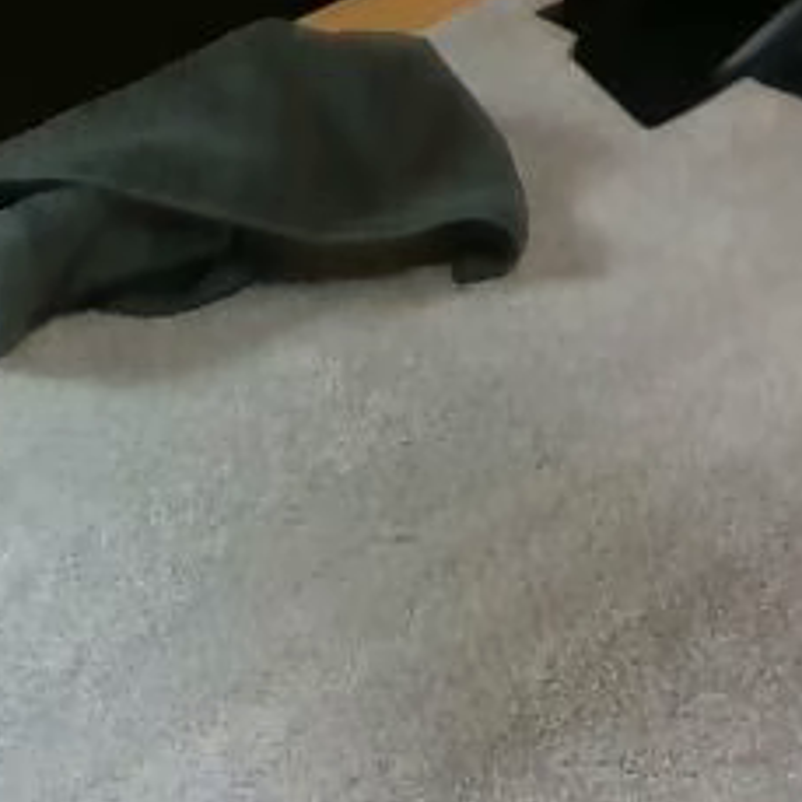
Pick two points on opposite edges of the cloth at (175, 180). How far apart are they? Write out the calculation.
Physical size ≈ 7.9 cm
Opposite edges: (158, 75), (197, 306)
Size in the image = sqrt((197 - 158)^2 + (306 - 75)^2) = 234 px
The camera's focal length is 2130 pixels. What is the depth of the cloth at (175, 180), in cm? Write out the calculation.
Depth = focal length * physical size / size in the image = 2130 * 7.9 / 234 = 71.9 cm
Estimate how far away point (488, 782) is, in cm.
56.4
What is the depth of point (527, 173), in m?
0.795
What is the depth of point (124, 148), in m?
0.710
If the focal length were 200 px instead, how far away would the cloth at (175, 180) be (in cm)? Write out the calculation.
Depth = focal length * physical size / size in the image = 200 * 7.9 / 234 = 6.8 cm
